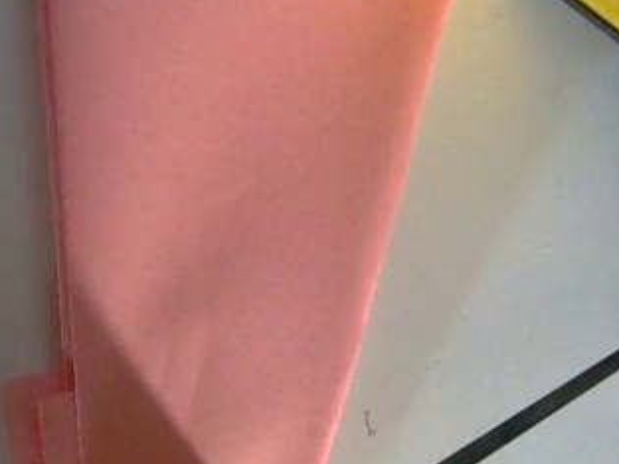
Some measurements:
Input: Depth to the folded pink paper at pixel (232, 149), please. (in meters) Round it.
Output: 0.08
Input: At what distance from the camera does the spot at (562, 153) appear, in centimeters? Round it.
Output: 13
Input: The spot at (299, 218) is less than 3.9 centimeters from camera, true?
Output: No
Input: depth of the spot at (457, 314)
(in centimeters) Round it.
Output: 11
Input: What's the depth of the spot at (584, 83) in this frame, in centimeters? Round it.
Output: 13
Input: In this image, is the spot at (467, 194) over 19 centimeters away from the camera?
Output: No
